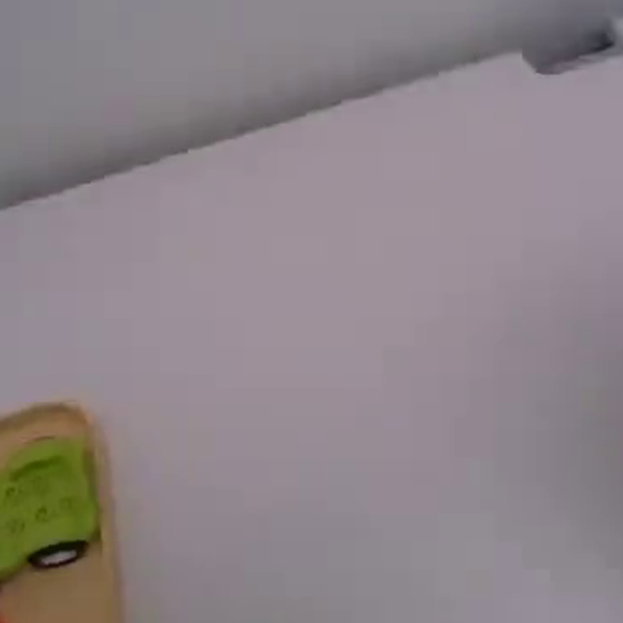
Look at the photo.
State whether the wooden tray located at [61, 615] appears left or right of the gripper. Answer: left
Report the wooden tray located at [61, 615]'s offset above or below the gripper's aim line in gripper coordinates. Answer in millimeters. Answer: down: 229 mm
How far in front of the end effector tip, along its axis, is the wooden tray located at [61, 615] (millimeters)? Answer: approximately 155 mm
